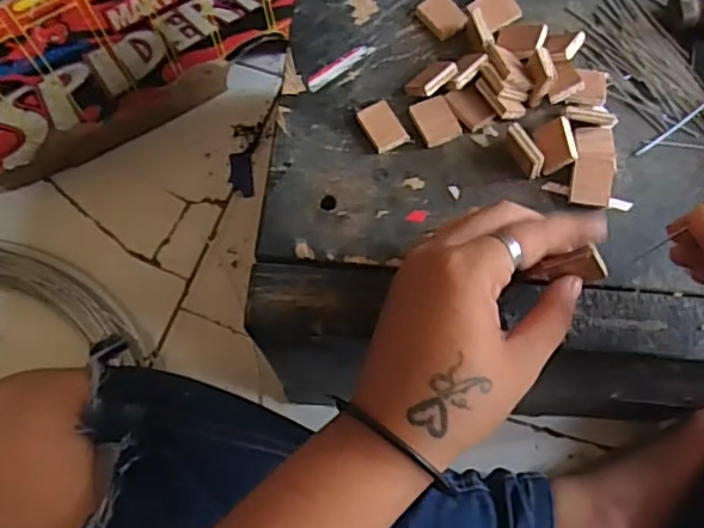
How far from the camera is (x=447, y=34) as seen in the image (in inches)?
14.58

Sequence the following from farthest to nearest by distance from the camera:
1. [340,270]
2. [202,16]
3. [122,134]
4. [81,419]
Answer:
[122,134] → [202,16] → [81,419] → [340,270]

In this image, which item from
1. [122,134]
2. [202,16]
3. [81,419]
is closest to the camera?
[81,419]

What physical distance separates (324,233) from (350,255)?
0.055ft

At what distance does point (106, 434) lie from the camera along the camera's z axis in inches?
14.03

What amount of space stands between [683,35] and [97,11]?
0.372 meters

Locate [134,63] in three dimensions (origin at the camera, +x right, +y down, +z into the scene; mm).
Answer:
(-164, -151, 525)

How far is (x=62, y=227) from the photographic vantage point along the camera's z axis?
56.8 cm

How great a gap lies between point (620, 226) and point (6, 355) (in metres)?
0.464

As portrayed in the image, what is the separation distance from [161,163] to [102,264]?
4.05 inches

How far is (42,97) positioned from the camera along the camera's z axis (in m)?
0.502

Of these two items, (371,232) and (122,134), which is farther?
(122,134)

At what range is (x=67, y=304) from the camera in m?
0.538

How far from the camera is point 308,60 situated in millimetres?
370

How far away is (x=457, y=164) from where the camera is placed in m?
0.346

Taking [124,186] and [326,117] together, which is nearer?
[326,117]

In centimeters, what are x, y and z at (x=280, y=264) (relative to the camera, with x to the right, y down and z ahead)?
(-3.4, 0.0, 32.8)

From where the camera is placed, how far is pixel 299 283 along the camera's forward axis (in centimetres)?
32.7

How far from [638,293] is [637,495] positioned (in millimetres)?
179

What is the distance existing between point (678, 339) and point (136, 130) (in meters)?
0.465

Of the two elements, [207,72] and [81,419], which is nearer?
[81,419]

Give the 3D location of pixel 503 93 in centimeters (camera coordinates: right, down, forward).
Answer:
(7.7, -8.7, 34.0)

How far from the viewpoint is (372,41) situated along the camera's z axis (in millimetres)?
375
